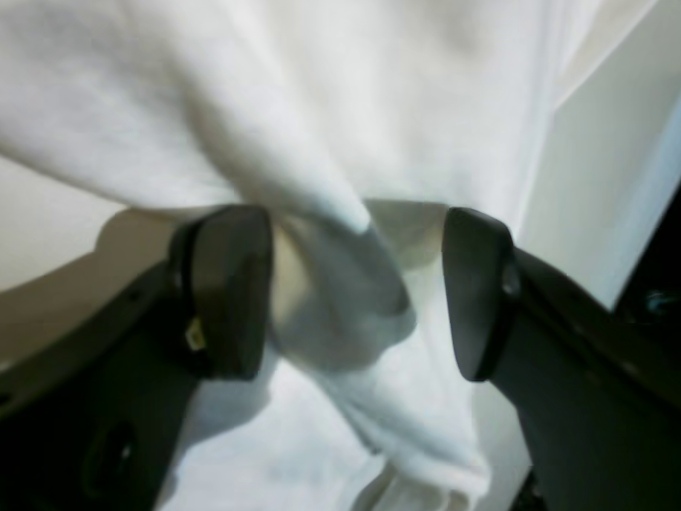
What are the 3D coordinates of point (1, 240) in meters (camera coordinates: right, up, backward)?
(-0.070, 0.003, -0.091)

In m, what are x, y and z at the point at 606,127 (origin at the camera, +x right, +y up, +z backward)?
(0.186, 0.090, -0.269)

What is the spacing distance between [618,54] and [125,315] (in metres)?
0.31

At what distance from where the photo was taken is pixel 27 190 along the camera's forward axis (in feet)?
0.28

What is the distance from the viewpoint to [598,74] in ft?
0.77

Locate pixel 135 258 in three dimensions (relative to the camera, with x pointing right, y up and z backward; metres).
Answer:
(-0.047, -0.001, -0.099)

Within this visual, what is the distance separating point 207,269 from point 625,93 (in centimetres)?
31.9

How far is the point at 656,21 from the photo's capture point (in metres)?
0.27

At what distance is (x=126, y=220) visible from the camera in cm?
9.6

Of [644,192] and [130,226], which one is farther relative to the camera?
[644,192]

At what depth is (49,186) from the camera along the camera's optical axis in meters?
0.09

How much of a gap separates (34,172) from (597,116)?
0.29m

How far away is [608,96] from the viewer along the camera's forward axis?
25.4cm

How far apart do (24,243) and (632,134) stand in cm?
37.9

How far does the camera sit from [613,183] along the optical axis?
31.3 cm

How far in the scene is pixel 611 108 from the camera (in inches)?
10.37

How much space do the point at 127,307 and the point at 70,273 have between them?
0.03m

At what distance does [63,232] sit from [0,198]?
0.49 inches

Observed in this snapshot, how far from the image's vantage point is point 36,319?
0.09 metres
